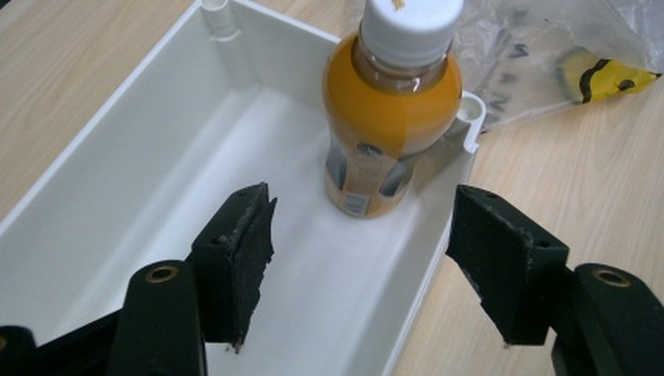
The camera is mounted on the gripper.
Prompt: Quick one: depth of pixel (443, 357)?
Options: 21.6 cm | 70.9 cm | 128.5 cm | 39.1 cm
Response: 21.6 cm

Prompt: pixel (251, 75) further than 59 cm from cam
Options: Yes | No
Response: No

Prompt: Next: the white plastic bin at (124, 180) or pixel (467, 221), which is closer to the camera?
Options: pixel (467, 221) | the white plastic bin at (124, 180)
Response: pixel (467, 221)

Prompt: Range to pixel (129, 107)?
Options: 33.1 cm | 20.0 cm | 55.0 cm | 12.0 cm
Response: 20.0 cm

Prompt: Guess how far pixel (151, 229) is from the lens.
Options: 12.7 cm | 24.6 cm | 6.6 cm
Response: 24.6 cm

